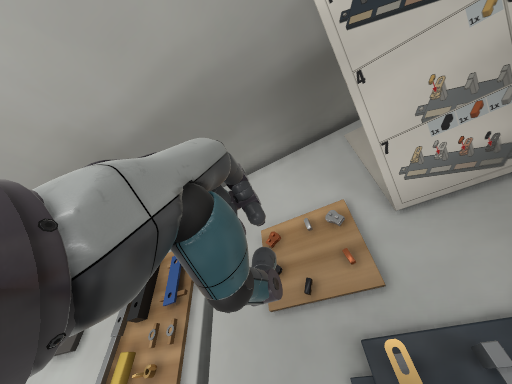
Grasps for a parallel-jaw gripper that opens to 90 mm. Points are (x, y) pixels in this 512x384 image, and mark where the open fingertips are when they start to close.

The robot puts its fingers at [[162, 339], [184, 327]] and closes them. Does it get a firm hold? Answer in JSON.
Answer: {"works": true}

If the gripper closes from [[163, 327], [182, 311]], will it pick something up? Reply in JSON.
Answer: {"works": false, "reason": "slips"}

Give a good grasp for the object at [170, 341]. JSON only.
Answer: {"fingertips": [[164, 336], [181, 325]]}

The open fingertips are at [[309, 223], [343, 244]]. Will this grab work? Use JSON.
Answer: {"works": false, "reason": "misses"}

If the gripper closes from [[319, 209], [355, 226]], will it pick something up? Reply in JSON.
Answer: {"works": true}

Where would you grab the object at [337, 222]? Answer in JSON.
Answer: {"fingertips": [[328, 231], [341, 205]]}

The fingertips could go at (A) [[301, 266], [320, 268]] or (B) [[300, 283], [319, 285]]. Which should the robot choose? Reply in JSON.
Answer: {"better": "B", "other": "misses"}

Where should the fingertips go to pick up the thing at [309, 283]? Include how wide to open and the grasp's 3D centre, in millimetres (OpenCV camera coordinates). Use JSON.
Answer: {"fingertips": [[299, 285], [320, 289]], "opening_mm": 29, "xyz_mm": [70, 125, 267]}

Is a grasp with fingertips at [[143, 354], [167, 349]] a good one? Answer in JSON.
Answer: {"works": false, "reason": "misses"}

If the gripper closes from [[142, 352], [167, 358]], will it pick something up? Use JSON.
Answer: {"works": false, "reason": "slips"}

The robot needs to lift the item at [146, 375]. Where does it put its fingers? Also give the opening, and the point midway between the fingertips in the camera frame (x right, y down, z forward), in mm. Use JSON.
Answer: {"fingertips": [[131, 383], [170, 359]], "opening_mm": 80, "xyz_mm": [-162, 276, 313]}

